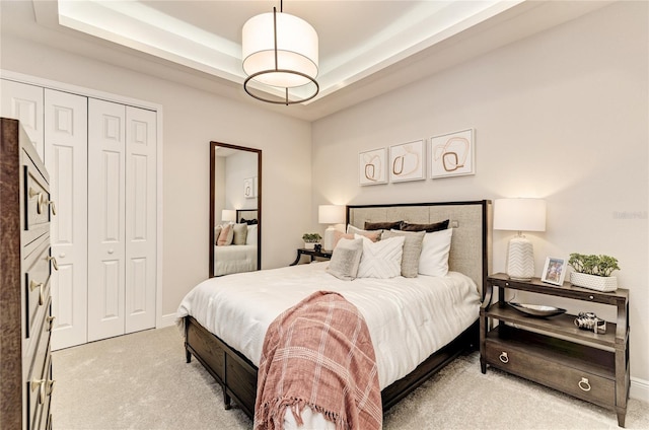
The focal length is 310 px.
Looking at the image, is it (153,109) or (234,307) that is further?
(153,109)

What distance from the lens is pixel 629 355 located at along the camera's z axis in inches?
84.9

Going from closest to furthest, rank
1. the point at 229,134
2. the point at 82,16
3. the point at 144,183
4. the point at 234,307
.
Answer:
the point at 234,307 → the point at 82,16 → the point at 144,183 → the point at 229,134

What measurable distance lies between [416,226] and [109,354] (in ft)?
9.85

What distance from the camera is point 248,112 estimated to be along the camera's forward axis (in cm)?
411

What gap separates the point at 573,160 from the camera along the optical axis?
7.89ft

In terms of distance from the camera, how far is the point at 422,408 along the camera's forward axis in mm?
1951

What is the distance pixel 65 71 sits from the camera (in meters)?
2.83

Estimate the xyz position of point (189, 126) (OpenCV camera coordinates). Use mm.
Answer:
(-1551, -1016, 3576)

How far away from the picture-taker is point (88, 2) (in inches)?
102

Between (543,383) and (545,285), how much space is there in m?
0.65

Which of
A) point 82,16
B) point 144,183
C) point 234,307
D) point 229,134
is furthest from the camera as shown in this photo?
point 229,134

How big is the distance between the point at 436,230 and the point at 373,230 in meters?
0.68

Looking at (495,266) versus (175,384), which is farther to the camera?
(495,266)

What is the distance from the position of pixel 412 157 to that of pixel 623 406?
2508 mm

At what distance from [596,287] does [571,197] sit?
28.7 inches

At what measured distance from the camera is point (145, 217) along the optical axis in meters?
3.28

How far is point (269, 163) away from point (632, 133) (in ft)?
11.9

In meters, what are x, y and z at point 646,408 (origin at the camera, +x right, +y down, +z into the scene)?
(2.07, 1.24, 2.01)

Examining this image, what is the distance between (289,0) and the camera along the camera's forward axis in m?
2.61

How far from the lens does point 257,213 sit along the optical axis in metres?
4.17

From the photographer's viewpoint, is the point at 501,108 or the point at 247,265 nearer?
the point at 501,108

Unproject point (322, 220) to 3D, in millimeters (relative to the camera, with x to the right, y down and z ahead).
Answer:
(-20, 74, 4141)
